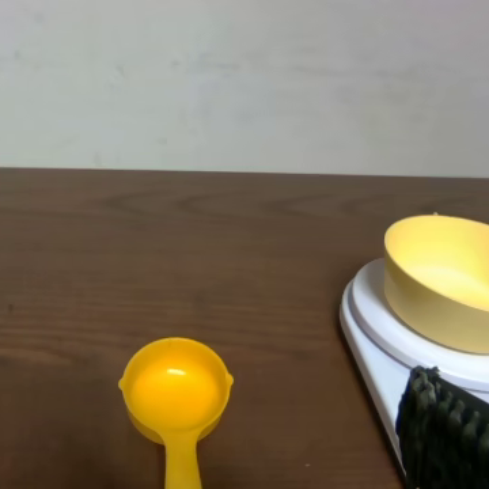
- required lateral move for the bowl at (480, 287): right
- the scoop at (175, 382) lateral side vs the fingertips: left
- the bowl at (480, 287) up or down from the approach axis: down
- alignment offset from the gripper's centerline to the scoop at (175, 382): 1.0 cm left; 13.6 cm down
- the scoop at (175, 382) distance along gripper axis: 14.9 cm
